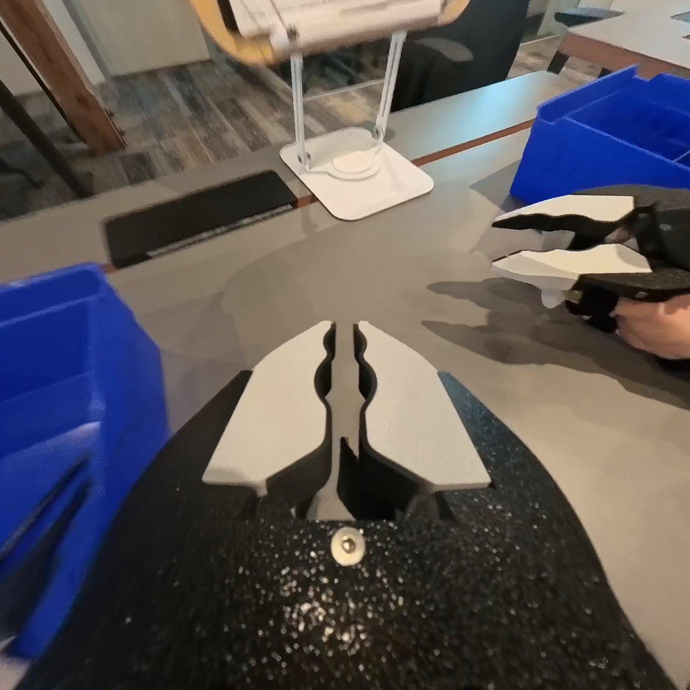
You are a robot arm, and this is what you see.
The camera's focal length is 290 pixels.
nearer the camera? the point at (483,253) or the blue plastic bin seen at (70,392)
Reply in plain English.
Between the point at (483,253) and the blue plastic bin seen at (70,392), the lens is nearest to the blue plastic bin seen at (70,392).
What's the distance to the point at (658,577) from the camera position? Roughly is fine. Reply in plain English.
In camera coordinates, the point at (658,577) has a depth of 194mm.
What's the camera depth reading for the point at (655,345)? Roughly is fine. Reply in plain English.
Measured from the camera, the point at (655,345) is 239mm away.
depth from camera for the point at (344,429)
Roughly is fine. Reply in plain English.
The depth at the point at (344,429) is 249mm.
